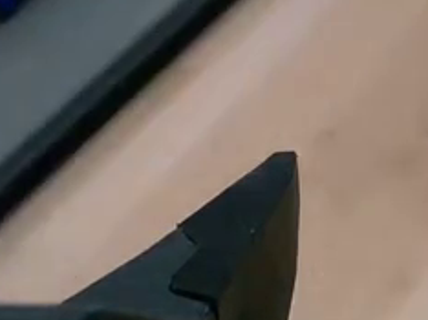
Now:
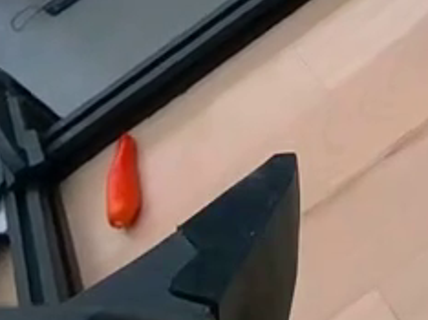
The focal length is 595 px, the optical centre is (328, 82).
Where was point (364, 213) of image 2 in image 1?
hidden
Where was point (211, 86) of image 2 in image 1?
[31, 216]
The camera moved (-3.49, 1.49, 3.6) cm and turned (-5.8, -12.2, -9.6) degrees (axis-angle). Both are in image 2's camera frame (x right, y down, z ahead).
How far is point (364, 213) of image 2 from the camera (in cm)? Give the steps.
Same point in image 1: hidden, so can't triangulate
Estimated depth ~ 24.3 cm
